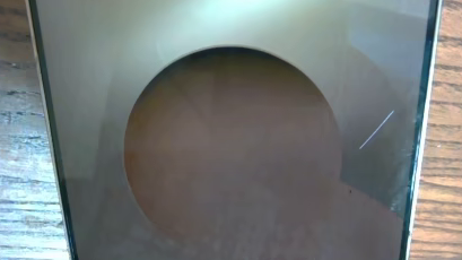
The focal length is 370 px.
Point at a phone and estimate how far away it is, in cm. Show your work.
Location: (236, 80)
Edges: (57, 171), (418, 171)
Span in the image = 418 - 57 = 361 px
Real span ~ 7.5 cm
Distance = focal length * real span / span in the image = 370 * 7.5 / 361 = 7.7 cm
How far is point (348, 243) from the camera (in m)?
0.081
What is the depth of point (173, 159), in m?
0.076
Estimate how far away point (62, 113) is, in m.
0.073
